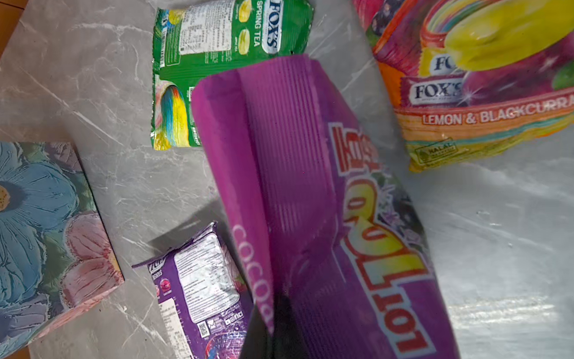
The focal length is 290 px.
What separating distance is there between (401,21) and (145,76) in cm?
28.5

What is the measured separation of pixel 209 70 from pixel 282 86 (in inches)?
6.84

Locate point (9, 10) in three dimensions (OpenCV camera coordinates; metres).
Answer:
(-0.505, -0.287, 0.475)

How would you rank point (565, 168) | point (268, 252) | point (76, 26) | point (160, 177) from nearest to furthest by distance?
point (268, 252)
point (565, 168)
point (160, 177)
point (76, 26)

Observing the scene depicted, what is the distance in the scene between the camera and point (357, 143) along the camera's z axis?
9.7cm

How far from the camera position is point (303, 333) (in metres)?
0.086

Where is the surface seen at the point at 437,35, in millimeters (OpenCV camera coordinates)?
(80, -73, 154)

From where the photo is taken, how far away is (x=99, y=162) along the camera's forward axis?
1.294ft

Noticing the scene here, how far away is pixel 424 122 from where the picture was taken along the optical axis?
0.548 ft

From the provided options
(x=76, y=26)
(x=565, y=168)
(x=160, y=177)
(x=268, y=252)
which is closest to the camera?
(x=268, y=252)

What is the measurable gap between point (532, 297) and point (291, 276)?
0.562 feet

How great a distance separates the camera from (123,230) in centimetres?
38.1

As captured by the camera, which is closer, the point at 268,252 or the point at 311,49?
the point at 268,252

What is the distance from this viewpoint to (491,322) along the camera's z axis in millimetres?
195

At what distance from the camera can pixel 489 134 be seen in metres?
0.154

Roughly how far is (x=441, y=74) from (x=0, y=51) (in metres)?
0.802

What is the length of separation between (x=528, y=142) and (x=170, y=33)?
28.4cm

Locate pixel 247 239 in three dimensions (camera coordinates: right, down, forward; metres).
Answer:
(-0.012, 0.015, 0.085)

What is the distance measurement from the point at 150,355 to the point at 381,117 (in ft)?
1.270

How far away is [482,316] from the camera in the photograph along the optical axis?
19.7 cm

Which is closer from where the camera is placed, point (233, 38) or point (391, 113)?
point (391, 113)

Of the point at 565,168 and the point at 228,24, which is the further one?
the point at 228,24

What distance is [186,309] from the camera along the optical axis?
289 millimetres
